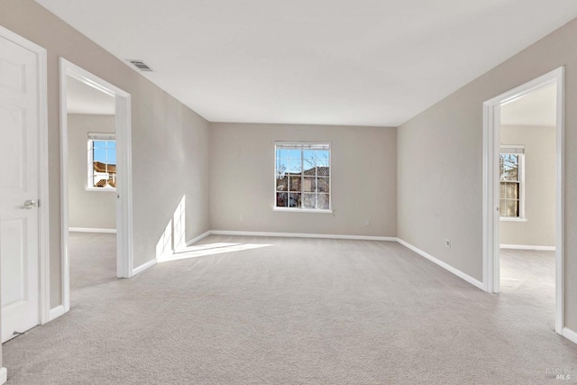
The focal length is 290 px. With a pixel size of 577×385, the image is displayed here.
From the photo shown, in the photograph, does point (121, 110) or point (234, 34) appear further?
point (121, 110)

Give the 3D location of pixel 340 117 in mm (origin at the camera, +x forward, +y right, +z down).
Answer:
(5902, 1037, -1497)

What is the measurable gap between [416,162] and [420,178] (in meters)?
0.35

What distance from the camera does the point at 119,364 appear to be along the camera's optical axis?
1.89m

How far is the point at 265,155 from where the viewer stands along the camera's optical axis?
6.80 metres

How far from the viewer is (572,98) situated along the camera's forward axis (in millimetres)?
2326

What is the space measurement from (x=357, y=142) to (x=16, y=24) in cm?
576

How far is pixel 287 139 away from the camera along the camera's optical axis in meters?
6.76

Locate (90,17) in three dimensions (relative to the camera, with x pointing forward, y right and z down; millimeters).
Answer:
(2512, -1685, -1489)

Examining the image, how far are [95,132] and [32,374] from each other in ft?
21.4

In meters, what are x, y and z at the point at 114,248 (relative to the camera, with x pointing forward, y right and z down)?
(5.33, -3.15, 1.01)

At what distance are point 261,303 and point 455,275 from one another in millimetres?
2723

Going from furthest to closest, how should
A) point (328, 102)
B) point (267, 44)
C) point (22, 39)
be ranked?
1. point (328, 102)
2. point (267, 44)
3. point (22, 39)

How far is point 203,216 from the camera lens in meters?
6.44

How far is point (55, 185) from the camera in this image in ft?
8.28

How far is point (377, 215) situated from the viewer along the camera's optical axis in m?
6.68

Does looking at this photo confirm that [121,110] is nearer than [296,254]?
Yes

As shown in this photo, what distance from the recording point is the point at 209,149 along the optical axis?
22.3 feet

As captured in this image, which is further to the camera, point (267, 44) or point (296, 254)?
point (296, 254)

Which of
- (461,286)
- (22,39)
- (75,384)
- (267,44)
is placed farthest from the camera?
(461,286)

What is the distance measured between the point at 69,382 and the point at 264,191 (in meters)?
5.27

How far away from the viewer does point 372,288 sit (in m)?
3.38

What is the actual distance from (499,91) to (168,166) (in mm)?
4527
